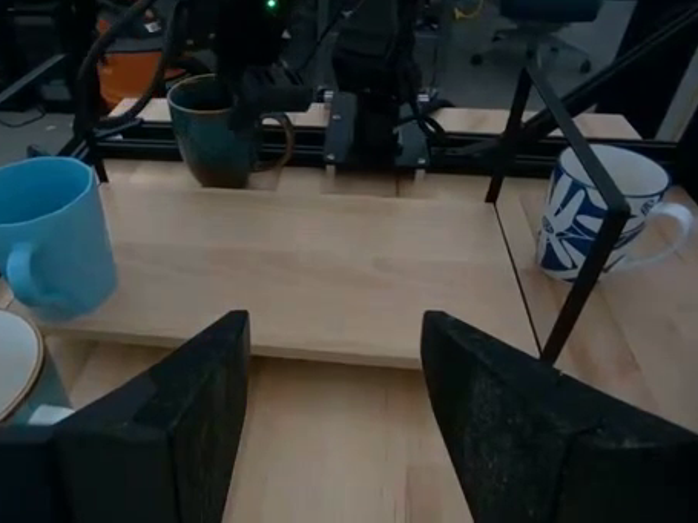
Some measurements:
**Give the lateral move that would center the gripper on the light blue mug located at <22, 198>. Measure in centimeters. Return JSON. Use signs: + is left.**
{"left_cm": 21.8}

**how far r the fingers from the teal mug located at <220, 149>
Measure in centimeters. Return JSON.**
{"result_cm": 44.6}

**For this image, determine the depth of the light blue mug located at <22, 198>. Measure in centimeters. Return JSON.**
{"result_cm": 36.9}

